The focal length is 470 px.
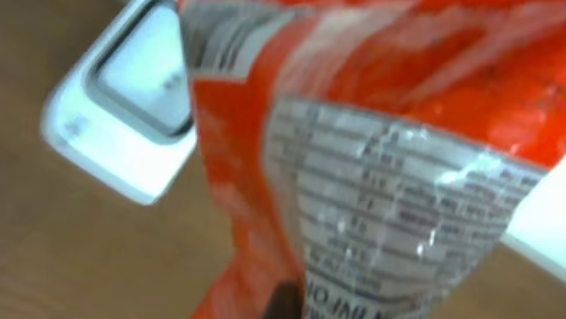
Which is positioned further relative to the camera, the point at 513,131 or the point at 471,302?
the point at 471,302

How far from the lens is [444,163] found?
60mm

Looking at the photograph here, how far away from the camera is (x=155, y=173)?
320 millimetres

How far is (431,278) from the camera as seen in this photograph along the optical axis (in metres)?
0.064

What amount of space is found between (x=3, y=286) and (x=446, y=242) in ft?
1.079

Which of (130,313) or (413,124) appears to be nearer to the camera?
(413,124)

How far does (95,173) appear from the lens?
35.7cm

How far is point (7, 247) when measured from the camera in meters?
0.325

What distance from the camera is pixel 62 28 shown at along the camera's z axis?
0.388 metres

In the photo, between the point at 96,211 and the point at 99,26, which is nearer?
the point at 96,211

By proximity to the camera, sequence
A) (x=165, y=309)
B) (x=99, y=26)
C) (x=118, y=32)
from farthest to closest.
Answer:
(x=99, y=26)
(x=165, y=309)
(x=118, y=32)

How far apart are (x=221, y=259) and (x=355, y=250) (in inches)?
12.43

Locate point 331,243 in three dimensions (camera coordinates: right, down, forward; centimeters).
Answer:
(0.7, 1.2, 6.8)

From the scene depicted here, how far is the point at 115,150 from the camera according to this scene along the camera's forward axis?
1.039 feet

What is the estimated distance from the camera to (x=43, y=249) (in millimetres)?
332

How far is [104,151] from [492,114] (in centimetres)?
30.2

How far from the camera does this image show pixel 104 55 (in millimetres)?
315

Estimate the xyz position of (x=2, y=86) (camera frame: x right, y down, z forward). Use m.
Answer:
(-0.201, -0.053, 0.357)

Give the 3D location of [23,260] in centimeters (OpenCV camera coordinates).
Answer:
(-16.7, 6.5, 32.6)

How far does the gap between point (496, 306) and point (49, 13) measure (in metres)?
0.479

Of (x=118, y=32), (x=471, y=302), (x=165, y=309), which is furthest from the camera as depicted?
(x=471, y=302)

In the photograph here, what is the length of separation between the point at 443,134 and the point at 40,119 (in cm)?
35.7

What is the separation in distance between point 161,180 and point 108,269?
0.075m
